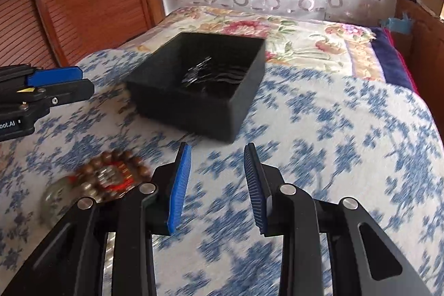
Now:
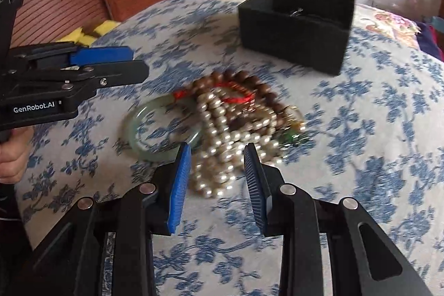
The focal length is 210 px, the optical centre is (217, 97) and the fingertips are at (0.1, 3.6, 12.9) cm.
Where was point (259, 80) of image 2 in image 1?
[142, 159]
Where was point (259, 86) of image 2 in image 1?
[140, 167]
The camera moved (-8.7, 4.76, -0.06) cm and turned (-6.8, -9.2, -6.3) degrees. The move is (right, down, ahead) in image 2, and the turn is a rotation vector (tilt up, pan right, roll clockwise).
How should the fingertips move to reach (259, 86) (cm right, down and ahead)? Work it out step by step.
In image 1: (140, 167)
Lens distortion: too large to triangulate
Depth ≈ 19.3 cm
Right of the camera = (x − centre x) × depth / focal length = (259 − 217) × 19.3 / 210 = 3.9 cm
Down from the camera = (y − centre y) × depth / focal length = (86 − 97) × 19.3 / 210 = -1.0 cm
From the fingertips = (right, down, depth) − fingertips = (3.9, -1.0, 19.3) − (0.1, 3.6, 12.9) = (3.8, -4.6, 6.4) cm
Between the fingers? no
